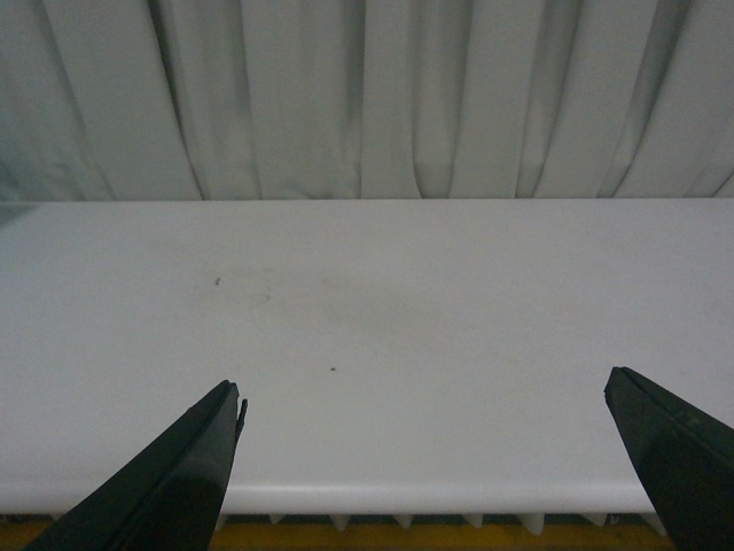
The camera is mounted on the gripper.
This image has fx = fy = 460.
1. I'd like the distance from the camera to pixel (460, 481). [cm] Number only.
35
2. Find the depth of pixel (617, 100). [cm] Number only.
60
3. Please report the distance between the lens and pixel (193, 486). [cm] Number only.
8
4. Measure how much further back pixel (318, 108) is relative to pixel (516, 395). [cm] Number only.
20
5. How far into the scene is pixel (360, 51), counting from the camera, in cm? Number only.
57
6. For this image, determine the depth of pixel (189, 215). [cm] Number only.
67
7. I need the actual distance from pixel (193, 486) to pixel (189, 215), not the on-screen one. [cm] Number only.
64
